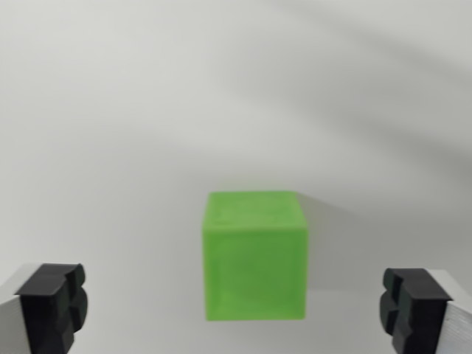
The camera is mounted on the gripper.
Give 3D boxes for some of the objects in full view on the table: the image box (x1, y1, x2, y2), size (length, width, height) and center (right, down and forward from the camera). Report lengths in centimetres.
1. green cube: [203, 192, 308, 320], [5.0, 5.0, 5.8], [1.0, 3.9, 20.8] cm

